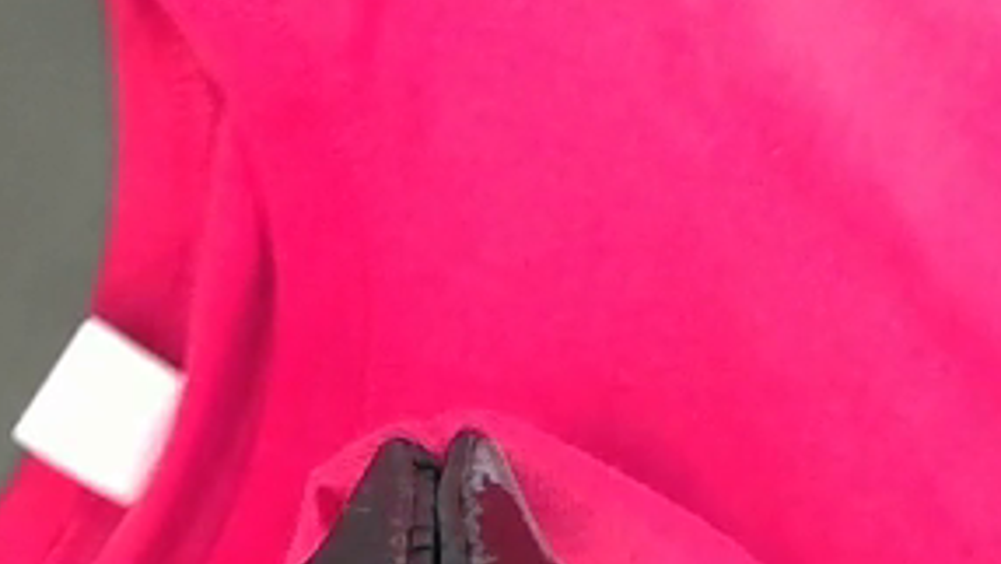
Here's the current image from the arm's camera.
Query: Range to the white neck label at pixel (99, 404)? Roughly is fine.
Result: Looks like 26cm.
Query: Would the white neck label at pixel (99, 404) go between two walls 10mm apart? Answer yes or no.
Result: No.
